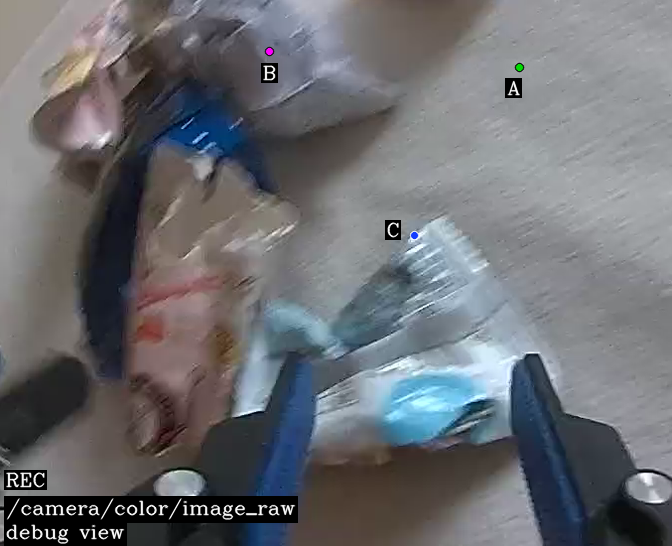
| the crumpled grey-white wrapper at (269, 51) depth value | 20.3 cm. |
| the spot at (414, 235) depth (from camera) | 19.7 cm. |
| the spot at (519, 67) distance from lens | 20.2 cm. |
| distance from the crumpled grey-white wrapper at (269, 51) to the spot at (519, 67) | 9.0 cm. |
